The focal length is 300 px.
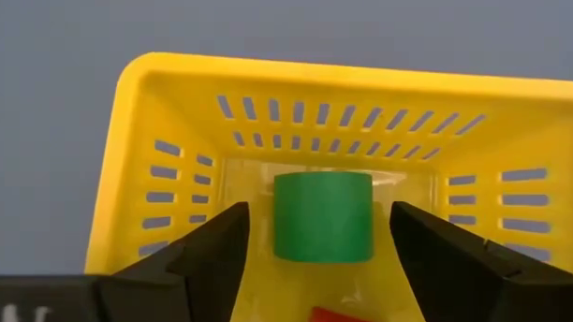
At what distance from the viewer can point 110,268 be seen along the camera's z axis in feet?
0.21

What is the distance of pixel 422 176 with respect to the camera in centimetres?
11.8

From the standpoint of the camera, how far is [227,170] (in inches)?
4.70

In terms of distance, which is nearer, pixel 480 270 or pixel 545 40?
pixel 480 270

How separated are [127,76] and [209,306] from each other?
0.06 meters

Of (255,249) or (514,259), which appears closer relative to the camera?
(514,259)

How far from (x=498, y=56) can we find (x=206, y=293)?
5.17 inches

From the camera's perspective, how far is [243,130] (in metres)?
0.10

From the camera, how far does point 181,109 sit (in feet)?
0.28

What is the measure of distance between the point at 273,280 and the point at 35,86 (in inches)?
4.59

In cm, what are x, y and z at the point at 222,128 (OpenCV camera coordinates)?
(-2.0, -1.0, 9.6)

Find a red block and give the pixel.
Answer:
[344, 320]

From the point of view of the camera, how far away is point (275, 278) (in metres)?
0.12

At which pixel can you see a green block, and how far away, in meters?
[323,216], 0.096 meters

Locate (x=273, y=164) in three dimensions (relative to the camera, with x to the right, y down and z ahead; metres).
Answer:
(-0.005, 0.001, 0.120)

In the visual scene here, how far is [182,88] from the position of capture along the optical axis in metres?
0.07

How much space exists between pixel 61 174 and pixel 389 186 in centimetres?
12.4

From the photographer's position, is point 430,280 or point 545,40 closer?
point 430,280

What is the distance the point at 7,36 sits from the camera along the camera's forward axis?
0.12 meters
